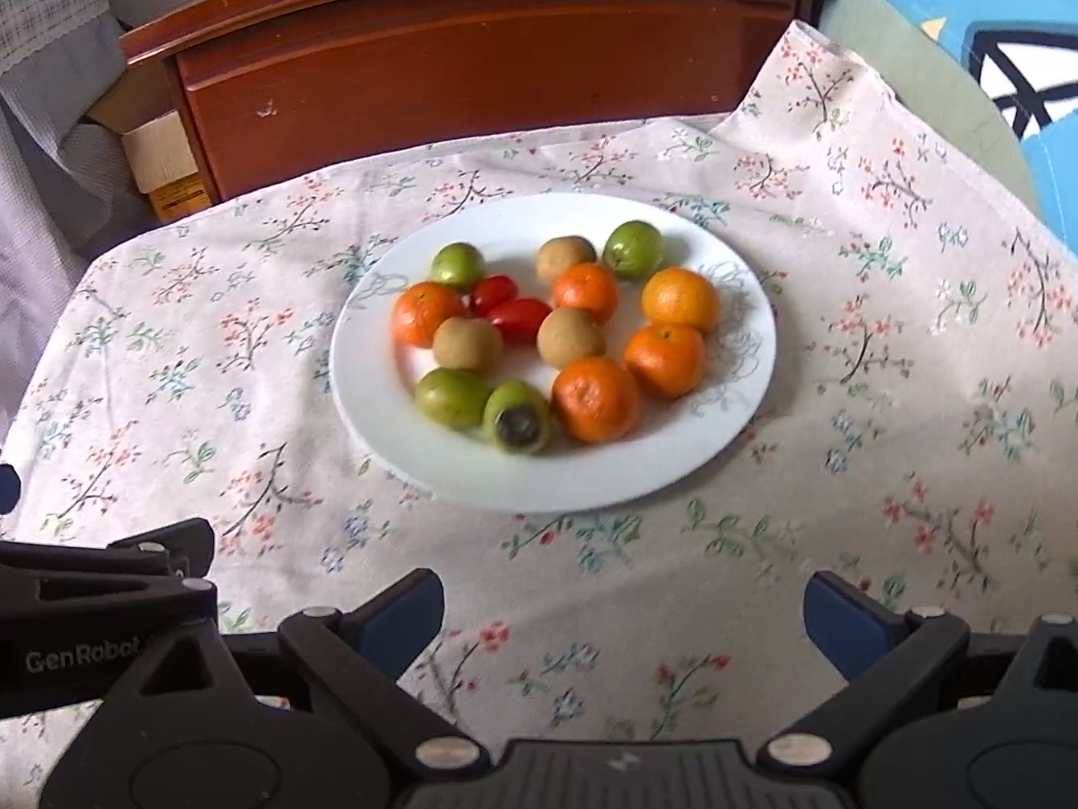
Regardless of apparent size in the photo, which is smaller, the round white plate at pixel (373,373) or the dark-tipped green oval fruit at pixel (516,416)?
The dark-tipped green oval fruit
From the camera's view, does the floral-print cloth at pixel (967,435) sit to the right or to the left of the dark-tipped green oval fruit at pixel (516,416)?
Right
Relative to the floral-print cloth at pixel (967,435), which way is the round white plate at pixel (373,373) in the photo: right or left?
Left
